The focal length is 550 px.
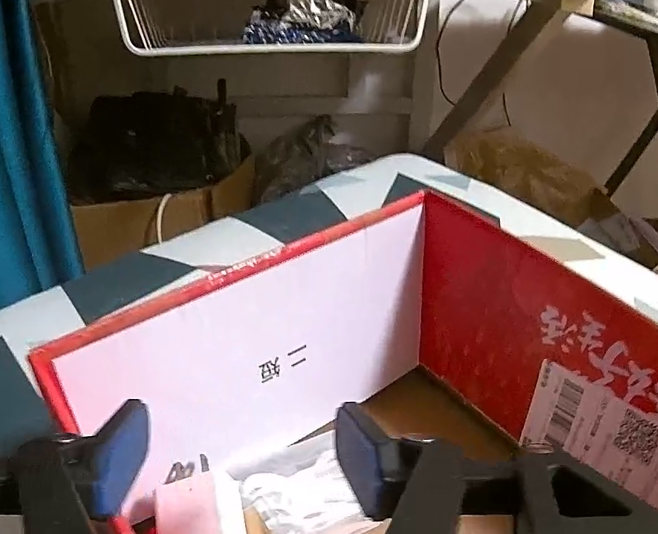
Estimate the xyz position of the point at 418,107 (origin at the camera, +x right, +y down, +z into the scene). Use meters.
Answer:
(0.205, -0.351, 1.190)

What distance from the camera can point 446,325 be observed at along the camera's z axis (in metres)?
0.324

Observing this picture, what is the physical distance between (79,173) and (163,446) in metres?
0.723

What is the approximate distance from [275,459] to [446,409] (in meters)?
0.114

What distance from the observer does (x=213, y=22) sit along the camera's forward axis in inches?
23.80

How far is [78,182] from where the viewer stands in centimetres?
82.6

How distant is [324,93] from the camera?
1.170 metres

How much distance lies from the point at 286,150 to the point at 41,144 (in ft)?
1.884

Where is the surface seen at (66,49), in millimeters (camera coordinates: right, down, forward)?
(-504, -441, 954)

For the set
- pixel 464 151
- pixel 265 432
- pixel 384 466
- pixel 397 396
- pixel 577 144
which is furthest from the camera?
pixel 577 144

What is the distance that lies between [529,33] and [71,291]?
65.6cm

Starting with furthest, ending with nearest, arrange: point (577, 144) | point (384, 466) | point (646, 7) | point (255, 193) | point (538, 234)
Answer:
point (577, 144) → point (255, 193) → point (646, 7) → point (538, 234) → point (384, 466)

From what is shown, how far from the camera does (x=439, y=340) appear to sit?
0.334m

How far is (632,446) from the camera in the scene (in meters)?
0.236

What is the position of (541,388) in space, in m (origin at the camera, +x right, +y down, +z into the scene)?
(0.115, 0.063, 0.278)

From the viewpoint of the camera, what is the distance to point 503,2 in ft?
3.689

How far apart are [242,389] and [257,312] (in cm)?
4.0

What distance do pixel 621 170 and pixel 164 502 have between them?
1.380 meters

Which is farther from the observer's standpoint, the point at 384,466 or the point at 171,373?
the point at 171,373

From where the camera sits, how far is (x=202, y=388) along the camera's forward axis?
241mm

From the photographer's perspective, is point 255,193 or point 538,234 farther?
point 255,193

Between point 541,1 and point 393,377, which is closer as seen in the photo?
point 393,377

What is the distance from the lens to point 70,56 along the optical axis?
0.983 metres
